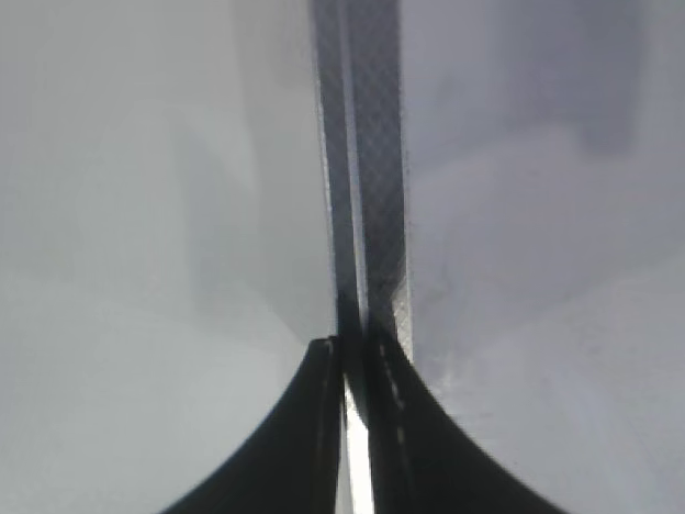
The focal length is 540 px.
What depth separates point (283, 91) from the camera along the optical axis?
11.0 cm

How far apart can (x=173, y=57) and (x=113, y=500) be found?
113 millimetres

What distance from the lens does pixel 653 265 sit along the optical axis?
12.1cm

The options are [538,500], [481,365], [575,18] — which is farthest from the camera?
[481,365]

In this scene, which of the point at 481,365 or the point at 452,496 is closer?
the point at 452,496

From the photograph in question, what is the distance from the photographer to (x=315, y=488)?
0.224 ft

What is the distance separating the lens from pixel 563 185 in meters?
0.11

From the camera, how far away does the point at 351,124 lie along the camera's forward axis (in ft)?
0.36

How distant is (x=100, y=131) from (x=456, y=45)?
7.5cm

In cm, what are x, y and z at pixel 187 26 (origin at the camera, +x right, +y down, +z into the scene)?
(-3.1, -4.6, 10.7)

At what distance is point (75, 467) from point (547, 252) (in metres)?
0.13

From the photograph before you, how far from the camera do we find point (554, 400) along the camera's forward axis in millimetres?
133

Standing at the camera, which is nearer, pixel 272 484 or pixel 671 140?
pixel 272 484

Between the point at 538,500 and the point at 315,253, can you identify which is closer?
the point at 538,500

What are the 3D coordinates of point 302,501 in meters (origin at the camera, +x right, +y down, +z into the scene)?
(-0.005, 0.029, 0.065)

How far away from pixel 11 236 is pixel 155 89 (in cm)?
4.7

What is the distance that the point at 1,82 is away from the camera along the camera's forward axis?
0.11 metres

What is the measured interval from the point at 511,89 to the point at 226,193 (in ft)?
0.21

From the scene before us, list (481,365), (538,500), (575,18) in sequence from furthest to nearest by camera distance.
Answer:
(481,365) → (575,18) → (538,500)

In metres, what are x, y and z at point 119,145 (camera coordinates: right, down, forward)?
(-0.048, -0.024, 0.115)

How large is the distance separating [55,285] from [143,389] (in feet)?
0.11

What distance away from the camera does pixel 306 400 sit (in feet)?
0.30

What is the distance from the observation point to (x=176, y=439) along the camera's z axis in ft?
0.46
